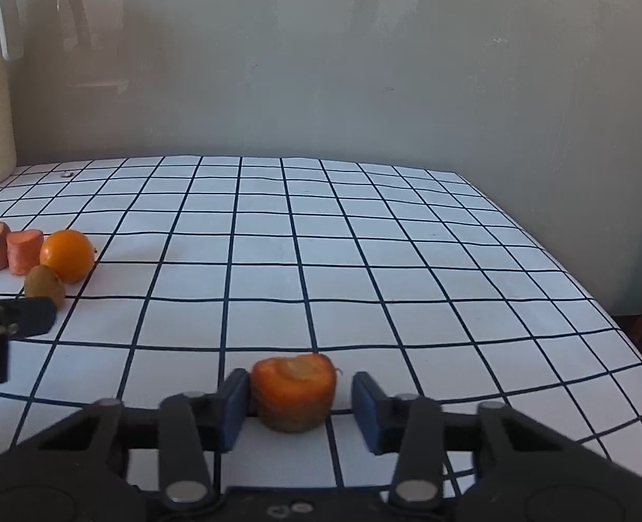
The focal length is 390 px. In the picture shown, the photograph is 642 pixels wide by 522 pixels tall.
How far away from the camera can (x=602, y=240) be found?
634 millimetres

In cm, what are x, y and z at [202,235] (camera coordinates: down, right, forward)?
(-2.0, -9.0, 28.9)

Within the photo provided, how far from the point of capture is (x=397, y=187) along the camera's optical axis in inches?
16.83

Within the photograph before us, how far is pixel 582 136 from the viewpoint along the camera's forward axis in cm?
51.8

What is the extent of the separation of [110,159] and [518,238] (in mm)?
491

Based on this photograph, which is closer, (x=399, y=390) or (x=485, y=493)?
(x=485, y=493)

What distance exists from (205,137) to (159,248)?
0.793ft

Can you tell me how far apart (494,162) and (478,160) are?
28 millimetres

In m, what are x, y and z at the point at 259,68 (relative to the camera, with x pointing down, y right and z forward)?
(-0.232, -0.071, 0.426)

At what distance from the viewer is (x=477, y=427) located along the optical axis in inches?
3.25

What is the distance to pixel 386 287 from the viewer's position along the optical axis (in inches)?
10.17

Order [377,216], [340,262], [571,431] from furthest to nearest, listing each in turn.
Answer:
[377,216], [340,262], [571,431]

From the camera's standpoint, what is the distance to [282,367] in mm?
138

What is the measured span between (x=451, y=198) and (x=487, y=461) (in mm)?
393

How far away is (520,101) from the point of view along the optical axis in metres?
0.483

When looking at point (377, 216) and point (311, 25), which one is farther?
point (311, 25)

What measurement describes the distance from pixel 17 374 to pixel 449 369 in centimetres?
23.0

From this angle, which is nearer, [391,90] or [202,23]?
[202,23]

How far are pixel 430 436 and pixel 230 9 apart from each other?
0.471 m

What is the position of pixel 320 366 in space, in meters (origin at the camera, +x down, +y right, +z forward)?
(0.039, 0.000, 0.140)

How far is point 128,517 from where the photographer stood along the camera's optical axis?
0.043 m

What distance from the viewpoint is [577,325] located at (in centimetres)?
24.4

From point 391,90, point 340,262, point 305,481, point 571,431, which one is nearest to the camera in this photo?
point 305,481
